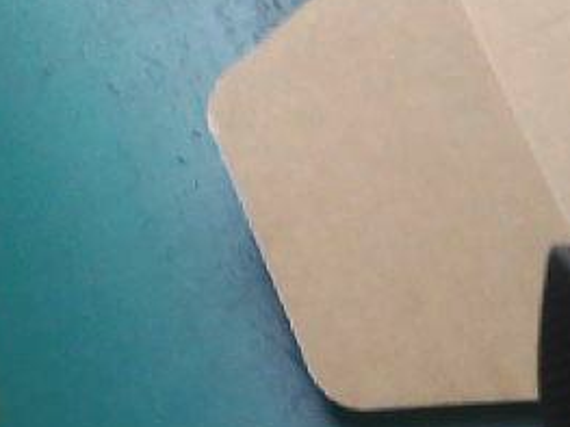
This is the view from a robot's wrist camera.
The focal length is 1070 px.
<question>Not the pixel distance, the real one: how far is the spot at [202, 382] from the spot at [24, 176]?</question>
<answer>4.7 inches.</answer>
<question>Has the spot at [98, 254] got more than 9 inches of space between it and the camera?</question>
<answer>Yes.</answer>
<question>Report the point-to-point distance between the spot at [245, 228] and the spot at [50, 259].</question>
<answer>3.2 inches.</answer>
